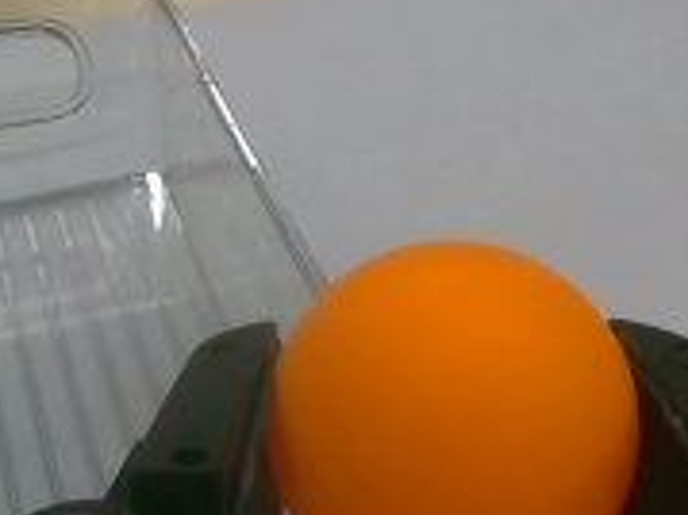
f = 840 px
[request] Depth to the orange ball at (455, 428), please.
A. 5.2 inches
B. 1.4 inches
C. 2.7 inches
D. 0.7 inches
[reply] C. 2.7 inches
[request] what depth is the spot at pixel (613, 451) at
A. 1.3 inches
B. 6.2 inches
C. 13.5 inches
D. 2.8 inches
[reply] D. 2.8 inches
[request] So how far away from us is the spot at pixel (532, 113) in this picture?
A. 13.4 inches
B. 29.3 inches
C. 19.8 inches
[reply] A. 13.4 inches
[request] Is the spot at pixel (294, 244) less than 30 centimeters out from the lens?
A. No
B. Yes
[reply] B. Yes
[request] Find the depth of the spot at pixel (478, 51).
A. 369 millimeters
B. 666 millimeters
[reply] A. 369 millimeters
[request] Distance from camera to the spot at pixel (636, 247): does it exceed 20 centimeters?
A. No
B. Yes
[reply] B. Yes
